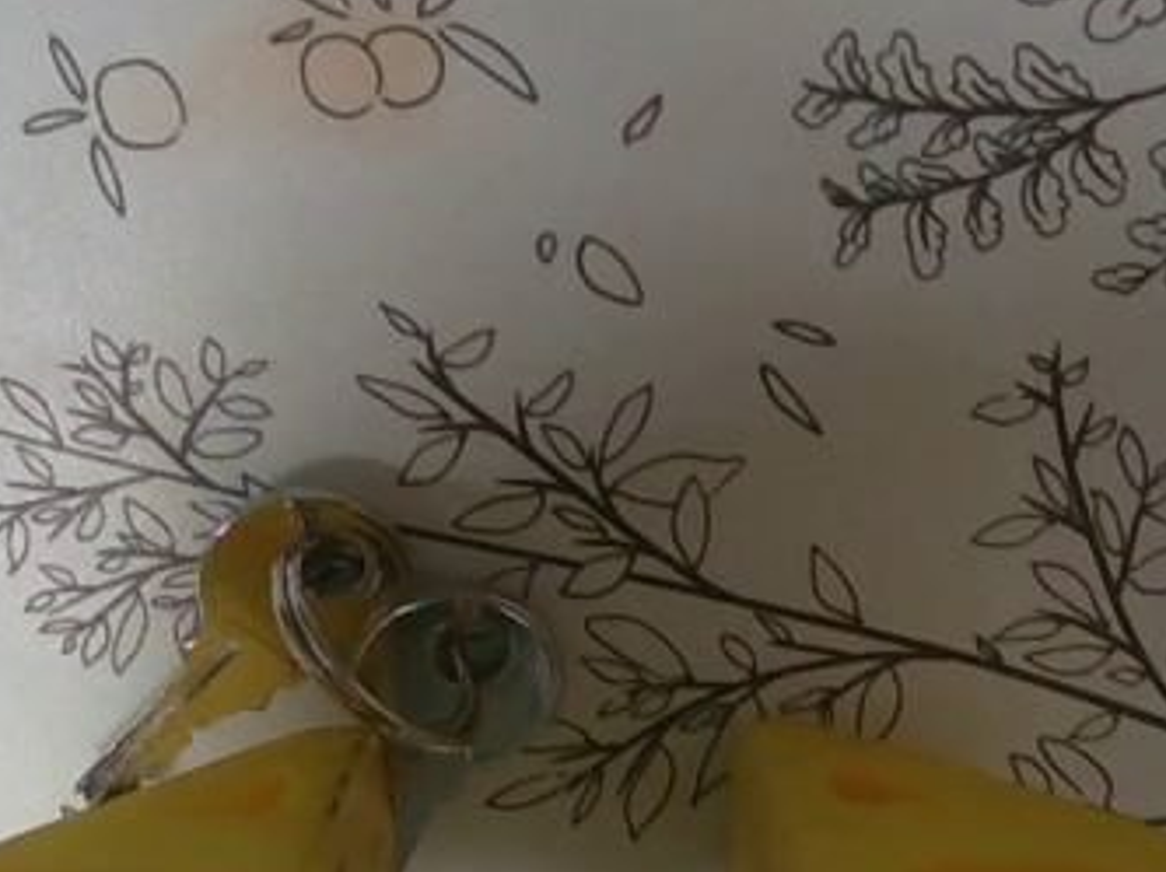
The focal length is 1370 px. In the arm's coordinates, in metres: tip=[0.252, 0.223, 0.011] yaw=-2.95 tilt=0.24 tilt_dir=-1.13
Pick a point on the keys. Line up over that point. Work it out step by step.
Keys: pixel (344, 628)
Spot straight below the gripper: (556, 778)
Error right in the picture ≈ -0.014 m
Error up in the picture ≈ 0.012 m
Picture right, in the arm's axes = (cos(yaw), sin(yaw)) = (cos(-2.95), sin(-2.95)) = (-0.982, -0.190)
Picture up, in the arm's axes = (-sin(yaw), cos(yaw)) = (0.190, -0.982)
Move = error right × picture right + error up × picture up = -0.014 × (-0.982, -0.190) + 0.012 × (0.190, -0.982) = (0.016, -0.009) m
New position = tip + move = (0.252, 0.223) + (0.016, -0.009) = (0.268, 0.214) m
Distance to move = √(0.016² + (-0.009)²) = 0.018 m
Already lined up (within 0.02 m)? 0.018 < 0.02, so yes
